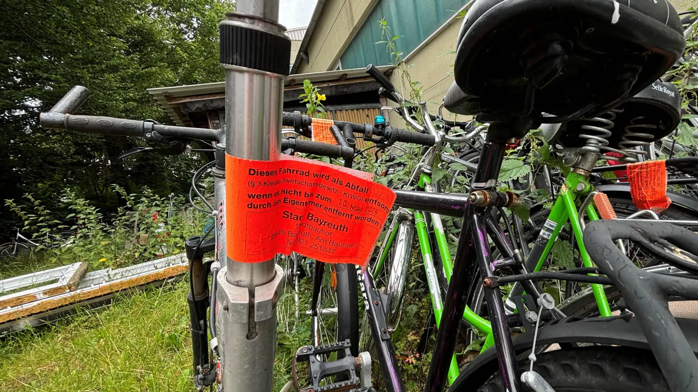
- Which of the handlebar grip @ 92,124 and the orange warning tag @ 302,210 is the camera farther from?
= handlebar grip
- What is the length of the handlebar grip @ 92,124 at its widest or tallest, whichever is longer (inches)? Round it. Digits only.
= 5
